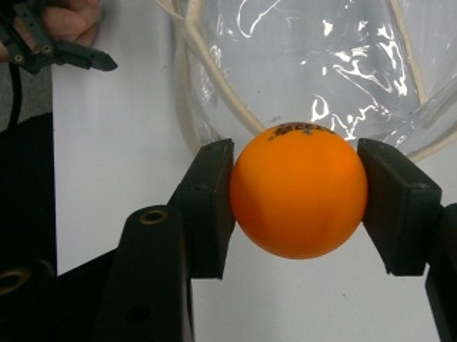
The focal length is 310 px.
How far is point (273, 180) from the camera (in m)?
0.088
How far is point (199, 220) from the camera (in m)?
0.077
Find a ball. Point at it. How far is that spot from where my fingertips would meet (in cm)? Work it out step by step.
Where the fingertips would meet: pixel (298, 188), depth ≈ 11.2 cm
Ball: pixel (297, 180), depth ≈ 8.7 cm
Ahead = object depth − fingertip depth = 8.7 − 11.2 = -2.5 cm
Right of the fingertips ≈ -0.2 cm
Down from the fingertips ≈ -0.4 cm
Total distance = √(ahead² + right² + down²) = √((-2.5)² + (-0.2)² + (-0.4)²) = 2.5 cm
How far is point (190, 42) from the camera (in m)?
0.125
